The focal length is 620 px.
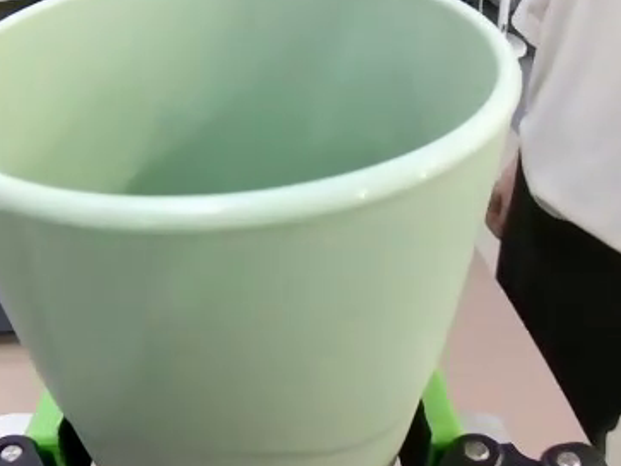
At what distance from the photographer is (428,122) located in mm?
101

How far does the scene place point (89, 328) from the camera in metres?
0.064

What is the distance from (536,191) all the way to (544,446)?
0.366 m

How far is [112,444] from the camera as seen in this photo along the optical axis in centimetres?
8.6

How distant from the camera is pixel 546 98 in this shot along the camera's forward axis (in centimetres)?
64.9

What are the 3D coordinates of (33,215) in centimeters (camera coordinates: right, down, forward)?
(-2.5, -0.1, 5.3)

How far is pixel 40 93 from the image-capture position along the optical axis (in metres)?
0.095

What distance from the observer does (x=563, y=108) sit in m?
0.612

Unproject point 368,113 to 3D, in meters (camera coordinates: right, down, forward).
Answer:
(0.011, -0.022, 0.113)

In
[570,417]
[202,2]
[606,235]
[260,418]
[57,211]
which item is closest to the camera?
[57,211]

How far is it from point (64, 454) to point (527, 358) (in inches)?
14.21

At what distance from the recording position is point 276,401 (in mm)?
73

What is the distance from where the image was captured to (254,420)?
2.95 inches

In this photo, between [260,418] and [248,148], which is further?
[248,148]

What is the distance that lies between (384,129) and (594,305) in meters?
0.622

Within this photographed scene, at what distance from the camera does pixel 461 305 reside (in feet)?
1.465

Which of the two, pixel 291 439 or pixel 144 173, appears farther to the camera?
pixel 144 173

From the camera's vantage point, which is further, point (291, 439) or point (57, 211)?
point (291, 439)

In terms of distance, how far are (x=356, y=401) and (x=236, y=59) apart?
69 millimetres

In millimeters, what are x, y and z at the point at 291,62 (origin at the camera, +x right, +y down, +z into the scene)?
(-3, -32, 116)

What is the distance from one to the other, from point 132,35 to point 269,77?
0.028 m

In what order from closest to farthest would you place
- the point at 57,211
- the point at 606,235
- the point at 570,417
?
the point at 57,211 < the point at 570,417 < the point at 606,235

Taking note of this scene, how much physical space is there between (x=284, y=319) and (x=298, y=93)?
0.067 meters
